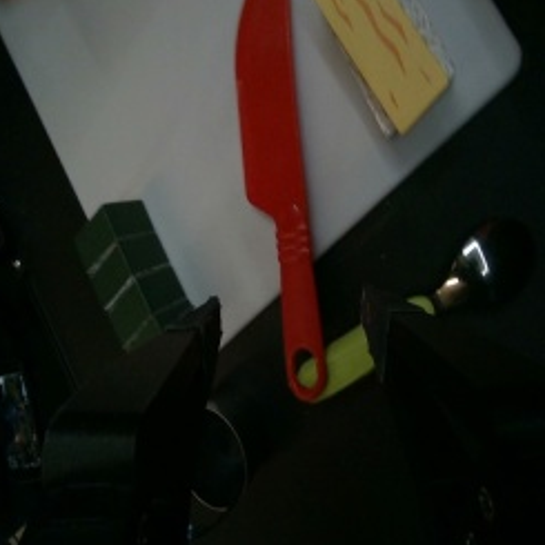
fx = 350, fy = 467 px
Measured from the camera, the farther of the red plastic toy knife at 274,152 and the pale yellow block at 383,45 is the red plastic toy knife.
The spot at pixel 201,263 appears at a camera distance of 23.4 centimetres.
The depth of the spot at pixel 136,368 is 9.2 centimetres.
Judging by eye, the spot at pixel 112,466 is 7.1 centimetres from the camera.
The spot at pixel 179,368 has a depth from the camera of 9.7 centimetres.
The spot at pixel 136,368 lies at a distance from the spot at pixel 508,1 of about 18.7 centimetres.
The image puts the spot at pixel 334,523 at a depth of 21.3 centimetres.
